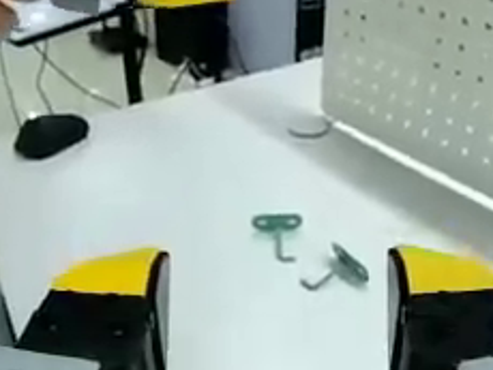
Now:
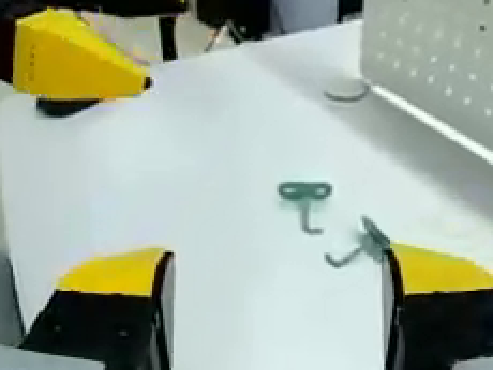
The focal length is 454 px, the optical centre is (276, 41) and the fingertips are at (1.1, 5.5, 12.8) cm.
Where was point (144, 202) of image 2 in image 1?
[122, 233]
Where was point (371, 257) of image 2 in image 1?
[344, 280]
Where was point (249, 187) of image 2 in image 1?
[221, 220]
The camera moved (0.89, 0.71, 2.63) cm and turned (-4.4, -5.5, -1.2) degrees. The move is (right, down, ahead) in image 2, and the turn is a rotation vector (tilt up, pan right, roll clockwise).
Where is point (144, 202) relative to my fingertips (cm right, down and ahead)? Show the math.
Match in image 1: (122, 233)
Lens distortion: too large to triangulate
Depth: about 35.0 cm
Right of the camera: about -11.0 cm
Down from the camera: about 13.4 cm
From the fingertips = (right, down, depth) - fingertips = (-11.0, 13.4, 35.0) - (1.1, 5.5, 12.8) = (-12.1, 7.9, 22.2) cm
Would closing now pinch that exact spot? no
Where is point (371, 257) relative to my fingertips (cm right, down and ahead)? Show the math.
Match in image 1: (344, 280)
Lens distortion: too large to triangulate
Depth: about 29.8 cm
Right of the camera: about 6.9 cm
Down from the camera: about 15.8 cm
From the fingertips = (right, down, depth) - fingertips = (6.9, 15.8, 29.8) - (1.1, 5.5, 12.8) = (5.8, 10.3, 17.0) cm
Would closing now pinch that exact spot? no
